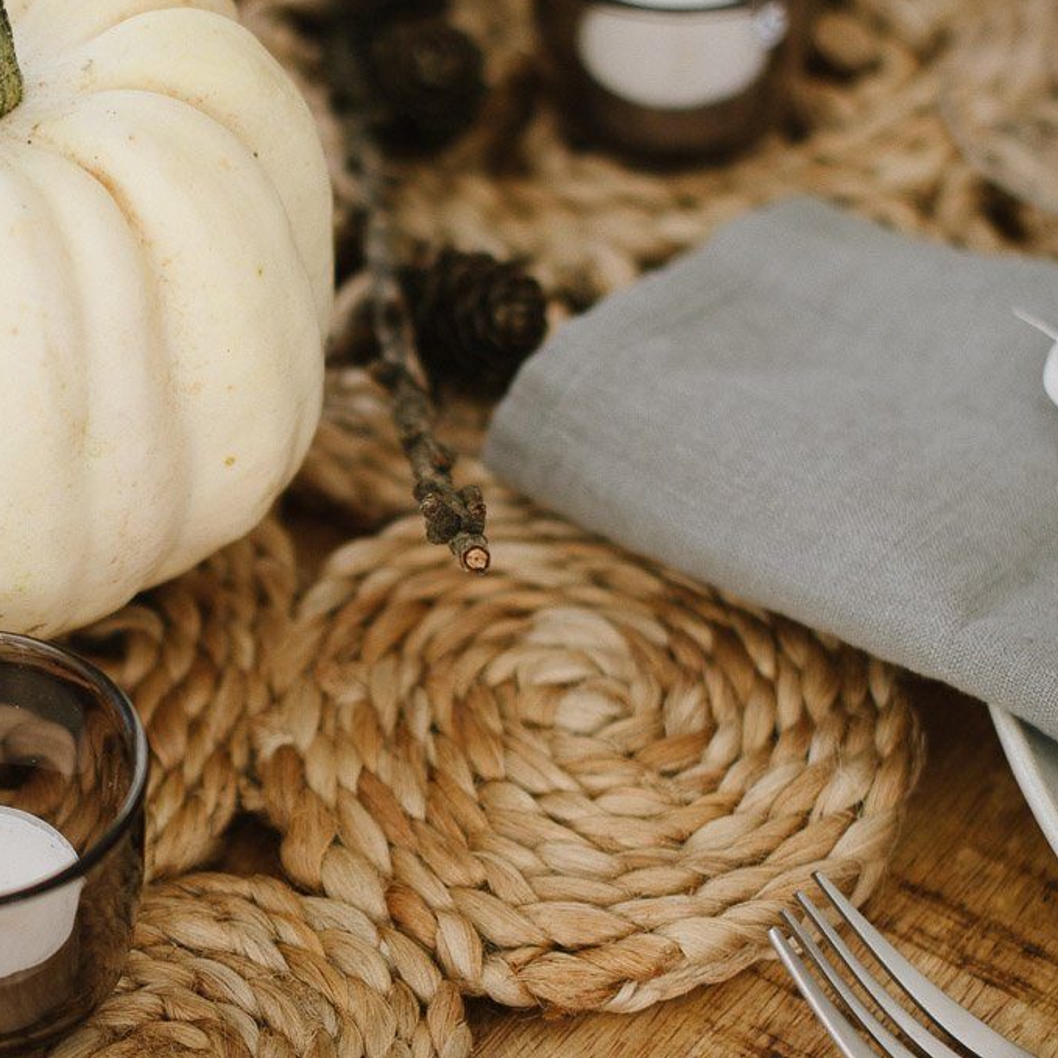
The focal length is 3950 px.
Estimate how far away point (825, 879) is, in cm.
70.0
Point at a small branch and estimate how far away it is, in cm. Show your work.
Location: (415, 398)
Edges: (362, 165), (474, 574)
Span in the image = √((474 - 362)² + (574 - 165)²) = 424 px
Physical span ≈ 7.7 cm
Distance from the camera = focal length × physical span / span in the image = 3950 × 7.7 / 424 = 71.7 cm
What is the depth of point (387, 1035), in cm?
67.9
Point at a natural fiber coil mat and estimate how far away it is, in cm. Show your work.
Location: (572, 765)
Edges: (275, 714), (898, 811)
Span in the image = √((898 - 275)² + (811 - 714)²) = 631 px
Physical span ≈ 11.5 cm
Distance from the camera = focal length × physical span / span in the image = 3950 × 11.5 / 631 = 72.0 cm
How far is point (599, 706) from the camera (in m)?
0.730
